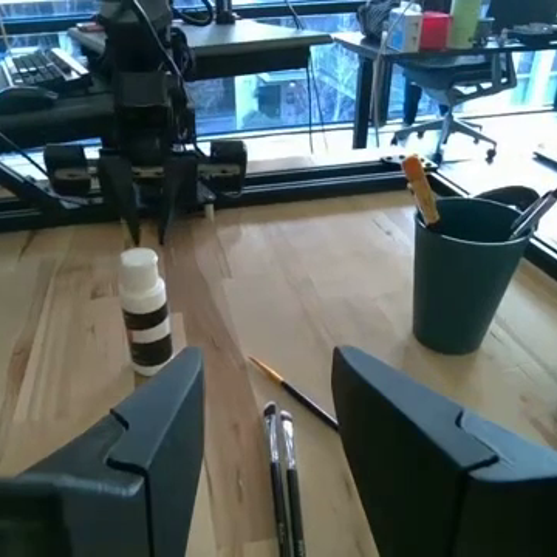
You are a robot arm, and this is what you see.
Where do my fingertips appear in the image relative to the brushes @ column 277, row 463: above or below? above
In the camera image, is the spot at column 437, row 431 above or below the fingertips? below
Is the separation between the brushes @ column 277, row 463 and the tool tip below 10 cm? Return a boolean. false
